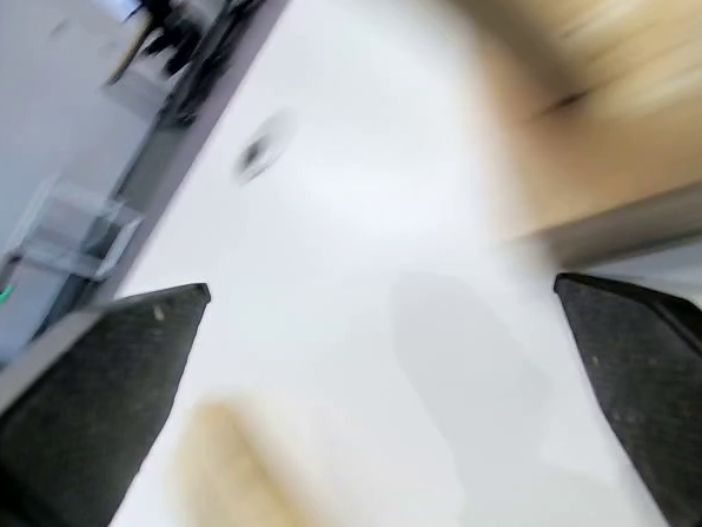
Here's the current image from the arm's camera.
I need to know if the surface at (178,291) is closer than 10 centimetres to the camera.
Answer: yes
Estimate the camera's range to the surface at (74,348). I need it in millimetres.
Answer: 55 millimetres
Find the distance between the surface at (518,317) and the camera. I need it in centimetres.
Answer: 11.3 centimetres
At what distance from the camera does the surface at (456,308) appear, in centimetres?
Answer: 12.8 centimetres
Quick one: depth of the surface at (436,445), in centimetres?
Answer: 11.3 centimetres
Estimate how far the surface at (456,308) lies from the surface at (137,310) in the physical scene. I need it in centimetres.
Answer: 9.9 centimetres
